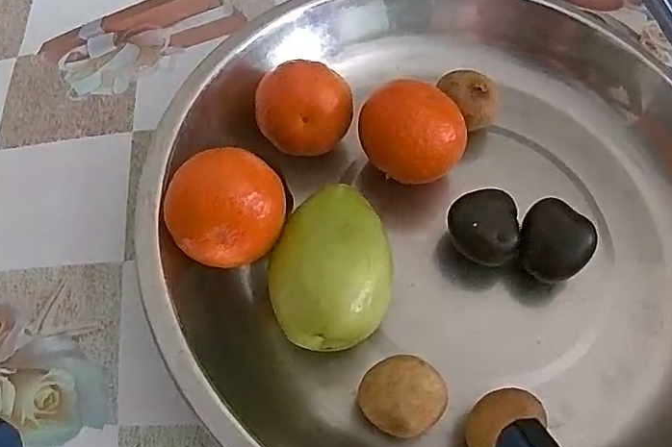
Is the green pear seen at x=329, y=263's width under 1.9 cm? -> No.
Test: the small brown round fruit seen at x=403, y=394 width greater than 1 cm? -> Yes.
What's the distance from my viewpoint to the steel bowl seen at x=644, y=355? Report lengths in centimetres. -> 18 cm.
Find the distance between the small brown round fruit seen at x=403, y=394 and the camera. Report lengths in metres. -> 0.17 m.
